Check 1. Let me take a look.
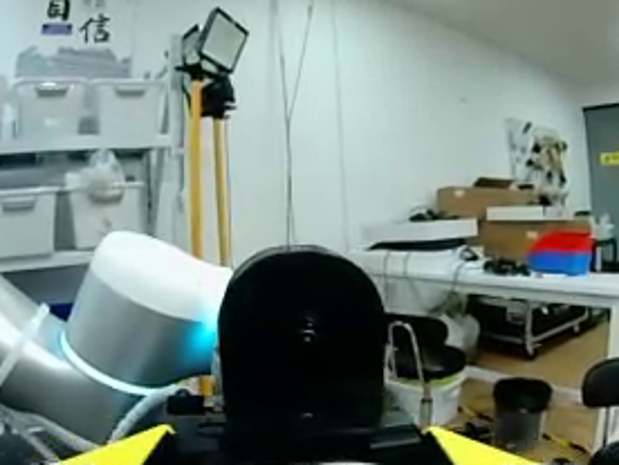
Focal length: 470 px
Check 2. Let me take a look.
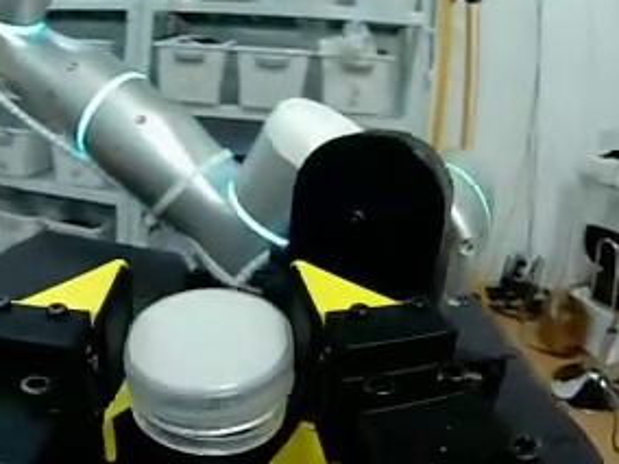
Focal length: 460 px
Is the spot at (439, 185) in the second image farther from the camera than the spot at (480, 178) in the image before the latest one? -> No
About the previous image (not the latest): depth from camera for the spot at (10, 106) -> Roughly 144 cm
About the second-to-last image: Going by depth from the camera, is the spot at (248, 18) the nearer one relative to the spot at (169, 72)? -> No
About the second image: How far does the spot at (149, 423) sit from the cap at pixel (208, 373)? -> Roughly 2 cm
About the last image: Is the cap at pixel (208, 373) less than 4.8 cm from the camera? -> No
